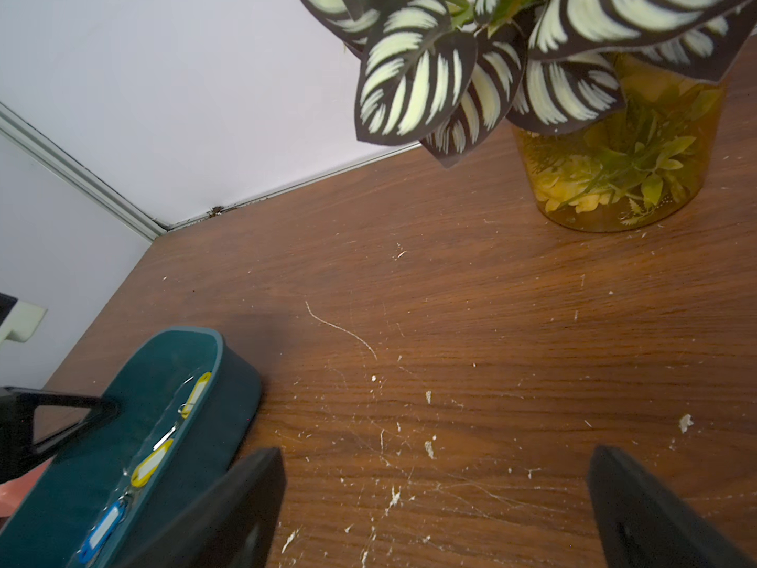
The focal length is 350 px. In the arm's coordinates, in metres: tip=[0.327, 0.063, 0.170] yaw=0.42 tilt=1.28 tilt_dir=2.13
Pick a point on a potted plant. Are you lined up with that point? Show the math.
Potted plant: pixel (592, 44)
Where the gripper would land if lowered straight down: (552, 562)
Offset right in the picture ≈ 0.070 m
Offset up in the picture ≈ 0.084 m
Picture right, in the arm's axes = (cos(yaw), sin(yaw)) = (cos(0.42), sin(0.42)) = (0.913, 0.408)
Picture up, in the arm's axes = (-sin(yaw), cos(yaw)) = (-0.408, 0.913)
Move = offset right · picture right + offset up · picture up = 0.070 · (0.913, 0.408) + 0.084 · (-0.408, 0.913) = (0.030, 0.105) m
Target = tip + move = (0.327, 0.063) + (0.030, 0.105) = (0.357, 0.168) m
Length of the move = √(0.030² + 0.105²) = 0.109 m
Lined up (within 0.02 m)? 0.109 ≥ 0.02, so no
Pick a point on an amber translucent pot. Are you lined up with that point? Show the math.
Amber translucent pot: pixel (620, 173)
Where the gripper would land if lowered straight down: (552, 562)
Offset right in the picture ≈ 0.109 m
Offset up in the picture ≈ 0.198 m
Picture right, in the arm's axes = (cos(yaw), sin(yaw)) = (cos(0.42), sin(0.42)) = (0.913, 0.408)
Picture up, in the arm's axes = (-sin(yaw), cos(yaw)) = (-0.408, 0.913)
Move = offset right · picture right + offset up · picture up = 0.109 · (0.913, 0.408) + 0.198 · (-0.408, 0.913) = (0.019, 0.225) m
Target = tip + move = (0.327, 0.063) + (0.019, 0.225) = (0.346, 0.288) m
Length of the move = √(0.019² + 0.225²) = 0.226 m
Lined up (within 0.02 m)? 0.226 ≥ 0.02, so no
